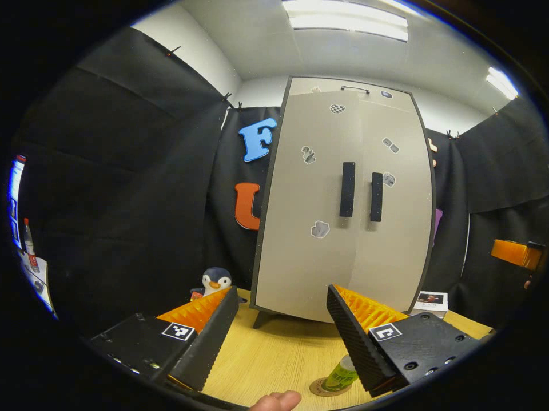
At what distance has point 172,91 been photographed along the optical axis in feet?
2.16

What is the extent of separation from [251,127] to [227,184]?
1.572 feet

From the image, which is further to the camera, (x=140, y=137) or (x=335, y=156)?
(x=140, y=137)

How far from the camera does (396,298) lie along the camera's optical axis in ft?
1.16

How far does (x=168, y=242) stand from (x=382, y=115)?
106.3cm

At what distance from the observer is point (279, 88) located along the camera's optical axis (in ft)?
5.40

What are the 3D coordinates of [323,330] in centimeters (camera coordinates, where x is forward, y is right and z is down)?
(44.8, 15.3, 46.6)

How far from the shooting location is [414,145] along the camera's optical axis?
39.5cm

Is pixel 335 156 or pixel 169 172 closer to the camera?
pixel 335 156

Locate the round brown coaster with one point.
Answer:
(319, 390)

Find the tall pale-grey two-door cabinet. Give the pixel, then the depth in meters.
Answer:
(345, 200), 0.387 meters

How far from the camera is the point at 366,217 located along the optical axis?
0.40 meters

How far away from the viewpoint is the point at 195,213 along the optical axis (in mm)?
947

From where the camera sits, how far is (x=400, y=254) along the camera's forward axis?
14.66 inches

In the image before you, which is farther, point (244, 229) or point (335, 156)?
point (244, 229)

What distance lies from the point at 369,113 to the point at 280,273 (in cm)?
58.7

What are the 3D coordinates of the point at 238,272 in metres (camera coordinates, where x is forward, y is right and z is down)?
(0.990, -0.216, 0.440)

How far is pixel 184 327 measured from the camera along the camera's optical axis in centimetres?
6.9

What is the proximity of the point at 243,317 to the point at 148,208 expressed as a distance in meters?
0.64

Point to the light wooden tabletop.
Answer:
[280,354]

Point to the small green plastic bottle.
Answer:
(341, 375)
